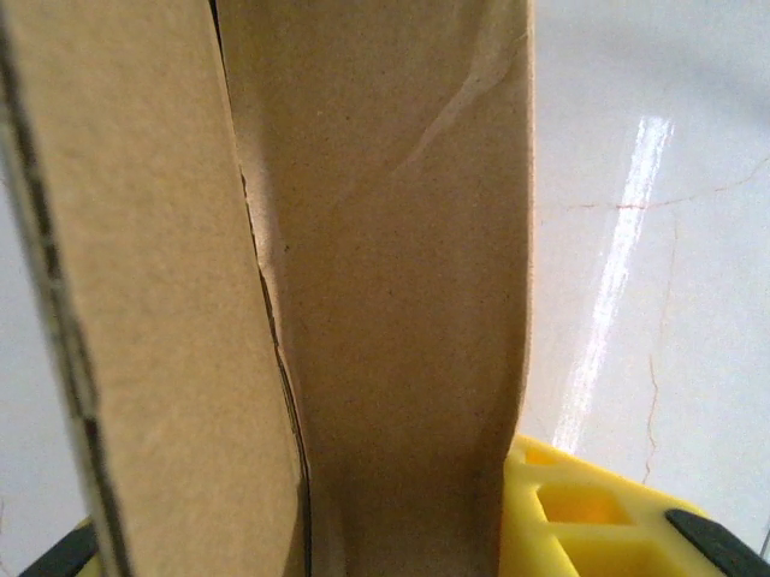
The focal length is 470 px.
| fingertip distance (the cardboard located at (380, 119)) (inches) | 2.5 |
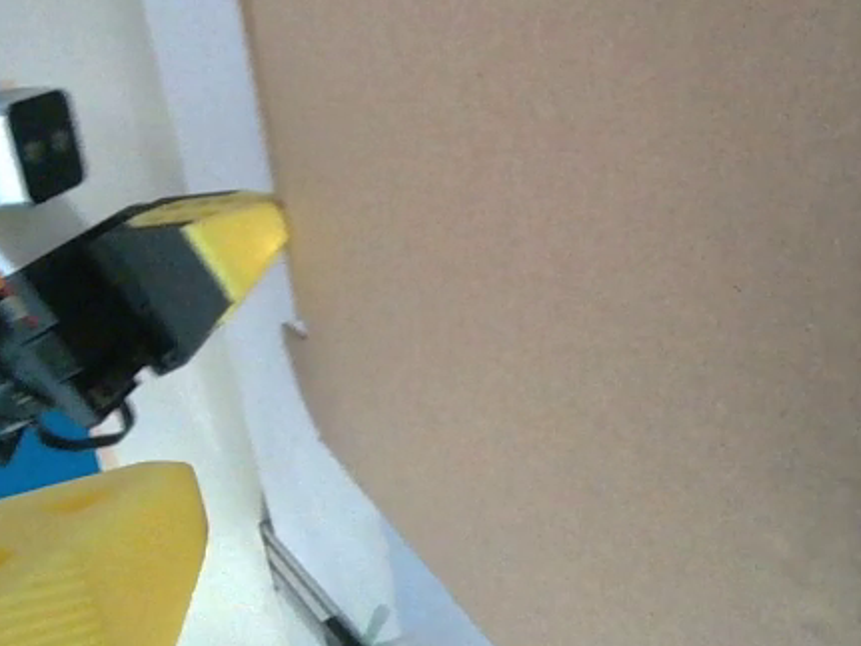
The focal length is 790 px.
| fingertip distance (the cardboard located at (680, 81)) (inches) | 2.7 |
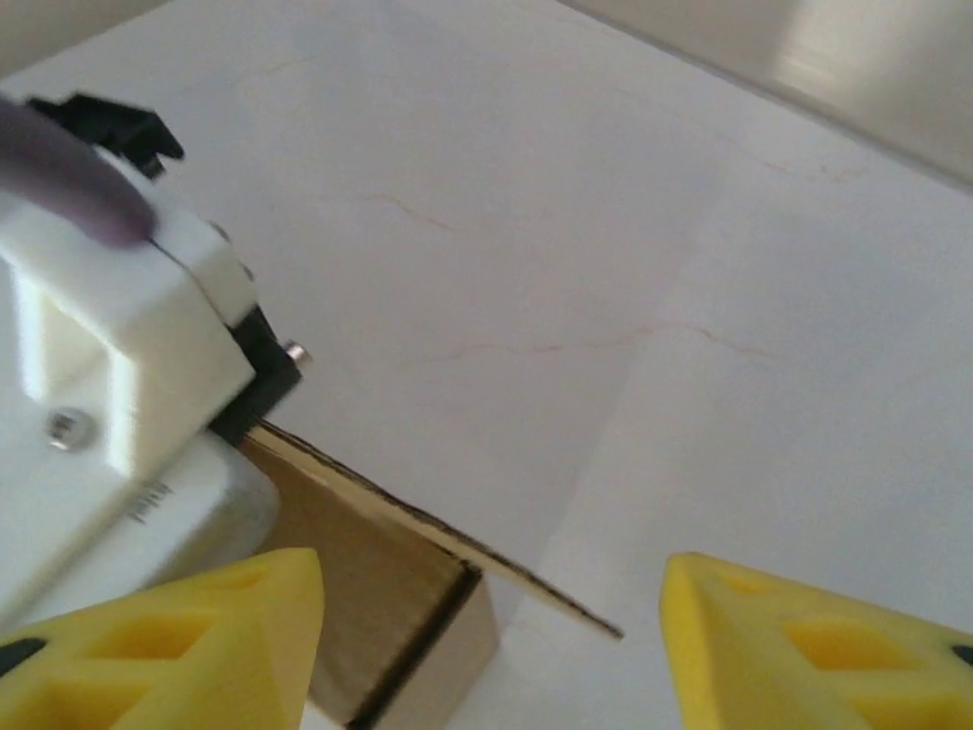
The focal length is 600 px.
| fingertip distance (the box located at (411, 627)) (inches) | 2.9 |
